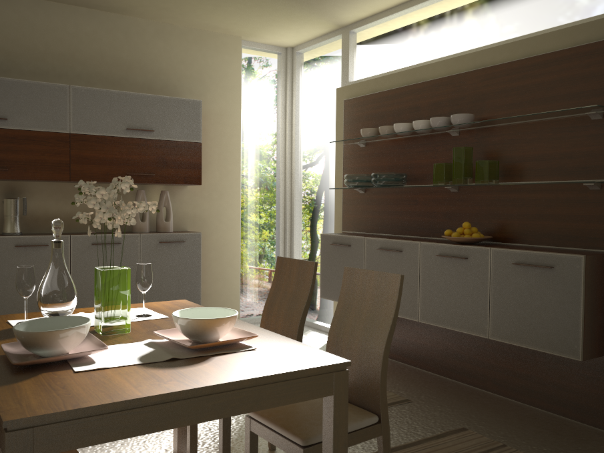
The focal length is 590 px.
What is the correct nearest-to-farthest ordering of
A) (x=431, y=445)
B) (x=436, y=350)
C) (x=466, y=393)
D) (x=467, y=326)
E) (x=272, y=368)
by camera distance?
(x=272, y=368), (x=431, y=445), (x=467, y=326), (x=466, y=393), (x=436, y=350)

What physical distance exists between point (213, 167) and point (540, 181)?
328cm

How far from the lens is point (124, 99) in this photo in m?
5.10

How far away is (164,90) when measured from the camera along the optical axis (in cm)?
564

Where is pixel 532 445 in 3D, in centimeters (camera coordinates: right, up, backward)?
(125, -119, -319)

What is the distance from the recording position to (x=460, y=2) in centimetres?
447

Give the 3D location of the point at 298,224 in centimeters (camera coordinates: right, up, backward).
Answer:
(-4, 2, -642)

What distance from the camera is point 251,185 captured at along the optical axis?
6.31 meters

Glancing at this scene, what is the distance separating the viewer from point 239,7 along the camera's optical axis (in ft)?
16.9

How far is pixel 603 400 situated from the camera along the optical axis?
3398mm

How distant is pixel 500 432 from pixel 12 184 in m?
4.17

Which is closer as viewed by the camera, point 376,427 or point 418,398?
point 376,427

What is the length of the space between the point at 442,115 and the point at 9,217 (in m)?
3.49

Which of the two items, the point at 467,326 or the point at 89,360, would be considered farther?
the point at 467,326

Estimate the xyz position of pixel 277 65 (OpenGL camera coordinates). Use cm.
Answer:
(-27, 176, -643)

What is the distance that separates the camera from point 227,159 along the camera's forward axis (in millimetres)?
6017

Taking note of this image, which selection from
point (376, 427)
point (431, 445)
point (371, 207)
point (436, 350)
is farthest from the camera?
point (371, 207)

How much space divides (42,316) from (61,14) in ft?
11.4

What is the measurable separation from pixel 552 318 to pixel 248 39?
4.26m

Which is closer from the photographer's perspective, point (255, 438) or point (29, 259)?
point (255, 438)

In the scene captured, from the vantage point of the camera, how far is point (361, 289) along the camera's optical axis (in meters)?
2.52

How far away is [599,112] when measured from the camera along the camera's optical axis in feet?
11.0

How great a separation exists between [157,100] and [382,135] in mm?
2054
